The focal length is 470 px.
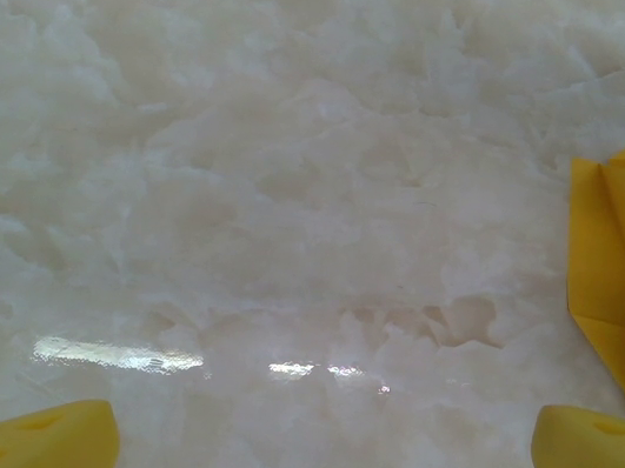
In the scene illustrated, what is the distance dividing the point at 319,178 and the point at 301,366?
0.10 metres

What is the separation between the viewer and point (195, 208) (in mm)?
227

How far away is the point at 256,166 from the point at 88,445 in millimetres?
171

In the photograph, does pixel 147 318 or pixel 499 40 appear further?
pixel 499 40

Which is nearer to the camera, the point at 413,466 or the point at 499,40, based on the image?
the point at 413,466

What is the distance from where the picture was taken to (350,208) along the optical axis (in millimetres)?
239

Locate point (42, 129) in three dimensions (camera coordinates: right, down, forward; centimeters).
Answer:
(-12.9, -5.0, 22.6)

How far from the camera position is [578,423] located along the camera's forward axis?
0.08m

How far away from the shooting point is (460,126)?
262 mm

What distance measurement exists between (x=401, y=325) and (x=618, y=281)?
0.427 ft

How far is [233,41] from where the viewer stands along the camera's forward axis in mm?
253

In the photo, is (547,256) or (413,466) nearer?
(413,466)

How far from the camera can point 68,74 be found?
0.23 meters

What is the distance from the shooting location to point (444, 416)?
0.22 metres

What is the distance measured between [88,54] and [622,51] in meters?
0.32

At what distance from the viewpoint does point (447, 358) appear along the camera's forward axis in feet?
0.75

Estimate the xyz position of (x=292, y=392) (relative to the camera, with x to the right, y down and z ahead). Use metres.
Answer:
(-0.009, 0.074, 0.212)

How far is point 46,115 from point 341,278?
0.537 ft

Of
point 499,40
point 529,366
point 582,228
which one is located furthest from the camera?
point 499,40

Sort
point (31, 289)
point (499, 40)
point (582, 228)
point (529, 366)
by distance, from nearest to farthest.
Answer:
point (31, 289), point (529, 366), point (582, 228), point (499, 40)

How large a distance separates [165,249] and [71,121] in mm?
79

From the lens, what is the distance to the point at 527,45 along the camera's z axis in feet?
0.93

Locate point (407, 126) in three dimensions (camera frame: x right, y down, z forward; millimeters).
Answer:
(53, -59, 257)
